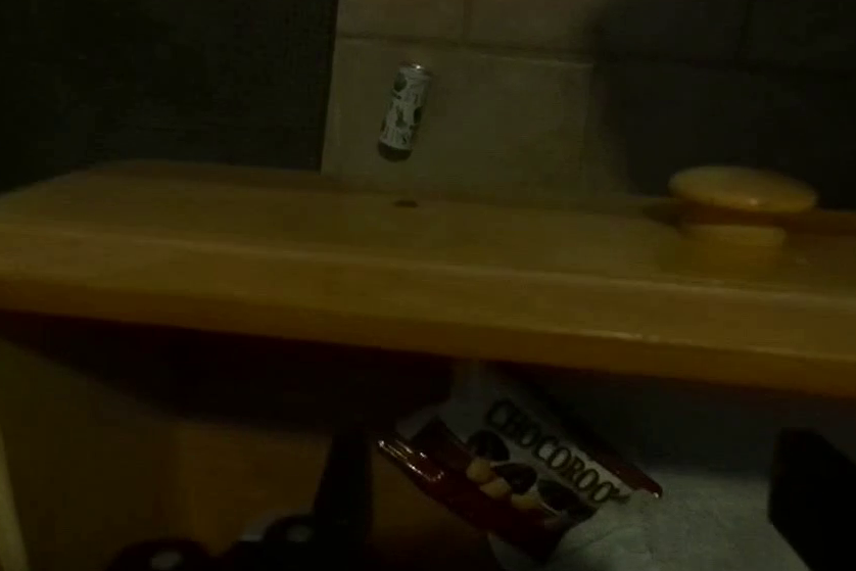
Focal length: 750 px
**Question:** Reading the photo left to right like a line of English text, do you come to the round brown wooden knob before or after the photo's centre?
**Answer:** After.

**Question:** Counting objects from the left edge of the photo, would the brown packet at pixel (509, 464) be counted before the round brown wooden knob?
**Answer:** Yes.

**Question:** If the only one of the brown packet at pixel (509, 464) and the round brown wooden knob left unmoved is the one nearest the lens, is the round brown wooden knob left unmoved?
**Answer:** Yes.

